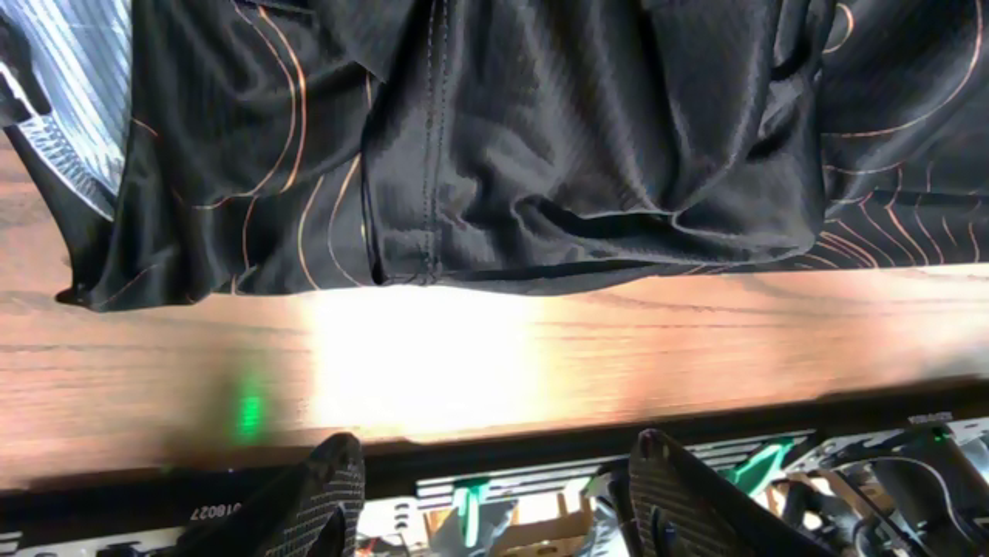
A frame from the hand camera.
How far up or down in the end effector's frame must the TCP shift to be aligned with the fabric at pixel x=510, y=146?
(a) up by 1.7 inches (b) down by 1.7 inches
a
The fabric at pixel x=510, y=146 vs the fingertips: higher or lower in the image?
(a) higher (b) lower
a
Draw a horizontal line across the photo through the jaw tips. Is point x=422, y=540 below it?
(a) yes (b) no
a
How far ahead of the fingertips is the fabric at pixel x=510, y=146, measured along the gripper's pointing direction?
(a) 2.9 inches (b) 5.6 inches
a
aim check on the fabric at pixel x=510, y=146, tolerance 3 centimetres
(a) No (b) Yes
a
